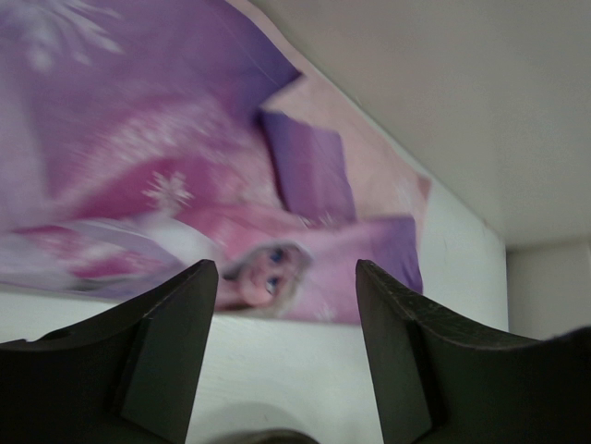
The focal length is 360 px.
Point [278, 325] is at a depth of 370 mm.
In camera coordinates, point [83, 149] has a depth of 286 mm.
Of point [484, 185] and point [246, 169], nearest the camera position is point [246, 169].
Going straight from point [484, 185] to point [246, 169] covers 486 mm.
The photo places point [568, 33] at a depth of 396 mm.
